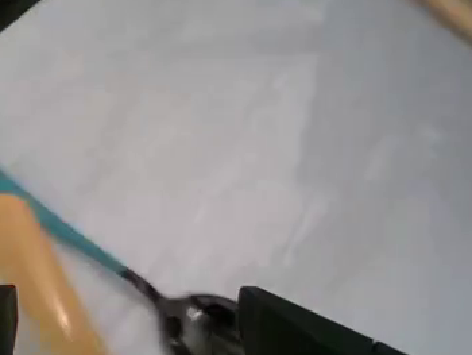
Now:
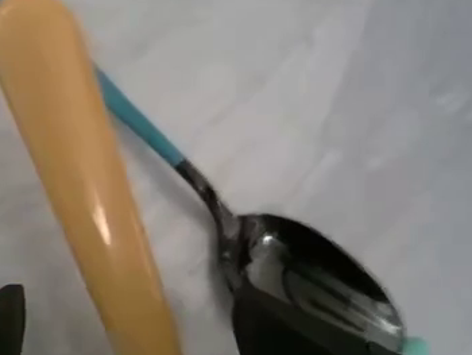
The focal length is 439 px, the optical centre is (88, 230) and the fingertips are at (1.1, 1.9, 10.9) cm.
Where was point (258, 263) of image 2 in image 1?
[190, 333]
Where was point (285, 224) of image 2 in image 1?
[205, 301]
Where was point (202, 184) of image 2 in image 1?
[143, 282]
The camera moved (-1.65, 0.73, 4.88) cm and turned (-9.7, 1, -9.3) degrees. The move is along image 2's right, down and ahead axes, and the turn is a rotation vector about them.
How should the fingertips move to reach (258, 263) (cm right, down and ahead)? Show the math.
Match in image 1: (190, 333)
Lens distortion: small
Corrected for the turn = (190, 333) rotated by (9.7, -1, 9.3) degrees = (168, 271)
Shift in x = 168 - 258 = -90 px
Pixels from centre = 168 - 88 = 80 px
Depth = (focal length · move right - pixels from centre · move ahead) / shift = (439 · (-1.65) - 80 · 4.88) / (-90) = (-724.35 - 390.4) / (-90) = -1114.75 / (-90) = 12.4 cm
Right of the camera = (x - centre x) · depth / focal length = (258 - 88) · 12.4 / 439 = 4.8 cm
Down from the camera = (y - centre y) · depth / focal length = (263 - 230) · 12.4 / 439 = 0.9 cm
From the fingertips = (right, down, depth) - fingertips = (4.8, 0.9, 12.4) - (1.1, 1.9, 10.9) = (3.7, -1.0, 1.5) cm
If I closed now, would that point be between the fingertips? no
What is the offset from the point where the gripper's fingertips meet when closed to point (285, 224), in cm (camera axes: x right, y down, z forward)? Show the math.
Match in image 1: (205, 301)
Lens distortion: small
Corrected for the turn = (205, 301) rotated by (9.7, -1, 9.3) degrees = (188, 243)
Shift in x = 188 - 285 = -97 px
Pixels from centre = 188 - 88 = 100 px
Depth = (focal length · move right - pixels from centre · move ahead) / shift = (439 · (-1.65) - 100 · 4.88) / (-97) = (-724.35 - 488) / (-97) = -1212.35 / (-97) = 12.5 cm
Right of the camera = (x - centre x) · depth / focal length = (285 - 88) · 12.5 / 439 = 5.6 cm
Down from the camera = (y - centre y) · depth / focal length = (224 - 230) · 12.5 / 439 = -0.2 cm
From the fingertips = (right, down, depth) - fingertips = (5.6, -0.2, 12.5) - (1.1, 1.9, 10.9) = (4.5, -2.1, 1.6) cm
If I closed now, would that point be between the fingertips? no
